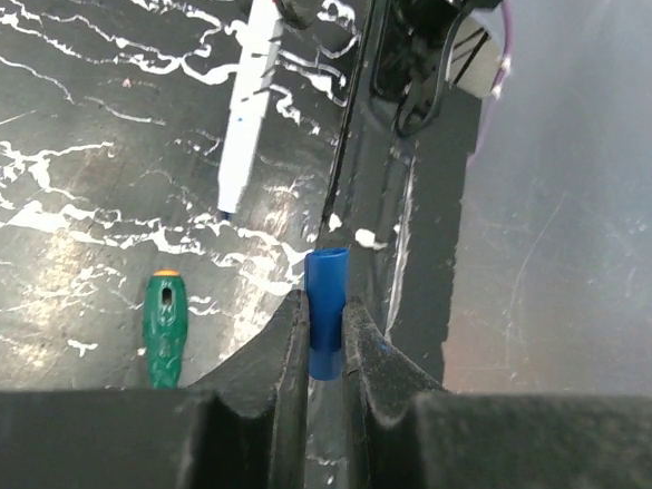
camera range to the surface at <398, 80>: 16.8 in.
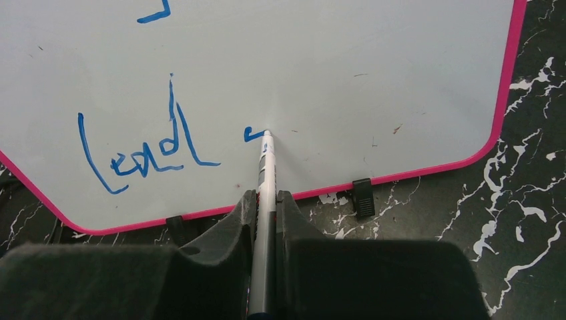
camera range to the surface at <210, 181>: 8.6 in.
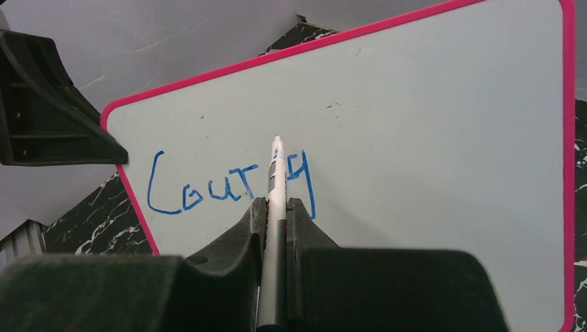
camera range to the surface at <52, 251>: 20.6 in.
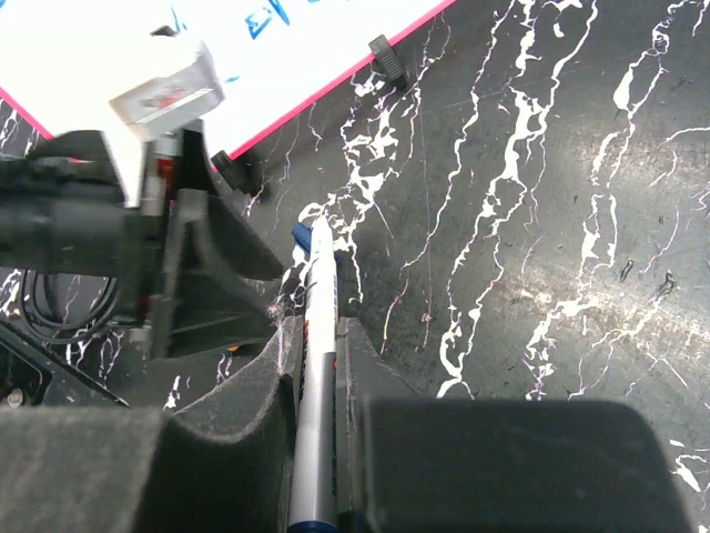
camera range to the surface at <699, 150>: 10.9 in.
